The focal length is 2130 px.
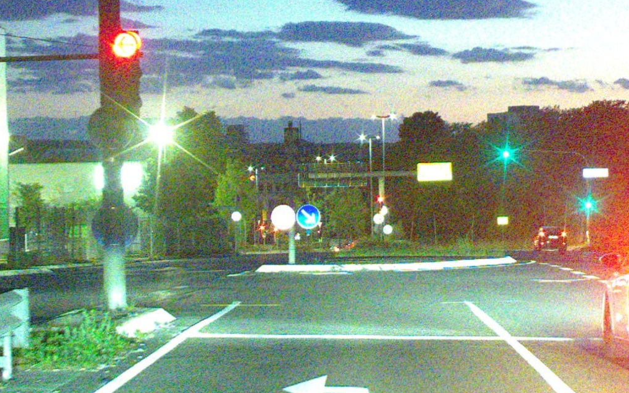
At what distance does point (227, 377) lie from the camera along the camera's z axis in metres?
18.4

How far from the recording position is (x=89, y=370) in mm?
18782

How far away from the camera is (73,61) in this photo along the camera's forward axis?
54.7 metres

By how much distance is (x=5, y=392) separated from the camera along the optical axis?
16749mm

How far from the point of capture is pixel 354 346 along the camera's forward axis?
74.5ft

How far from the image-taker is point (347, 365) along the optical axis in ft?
65.0

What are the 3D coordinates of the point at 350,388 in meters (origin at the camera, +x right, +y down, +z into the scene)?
(0.29, 1.54, 17.08)

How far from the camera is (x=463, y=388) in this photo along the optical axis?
56.8ft

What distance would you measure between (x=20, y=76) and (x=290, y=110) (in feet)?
23.4

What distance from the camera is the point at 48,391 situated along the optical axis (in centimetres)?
1677

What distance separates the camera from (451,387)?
1746cm

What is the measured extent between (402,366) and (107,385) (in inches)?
131

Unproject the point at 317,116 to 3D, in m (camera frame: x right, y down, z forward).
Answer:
(0.09, -1.98, 53.43)

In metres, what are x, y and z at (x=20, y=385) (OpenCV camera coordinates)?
(-2.39, 1.53, 17.28)

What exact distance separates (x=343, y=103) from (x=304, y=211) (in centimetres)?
287

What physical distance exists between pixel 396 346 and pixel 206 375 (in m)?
4.68

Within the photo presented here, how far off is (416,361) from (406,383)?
2.33 m

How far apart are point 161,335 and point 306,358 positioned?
3.04m
